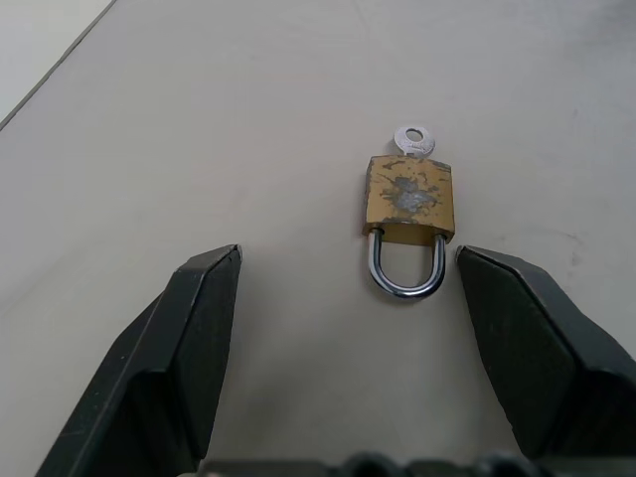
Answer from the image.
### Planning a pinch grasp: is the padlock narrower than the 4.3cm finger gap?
Yep

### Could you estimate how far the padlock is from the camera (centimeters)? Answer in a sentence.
The padlock has a depth from the camera of 10.2cm.

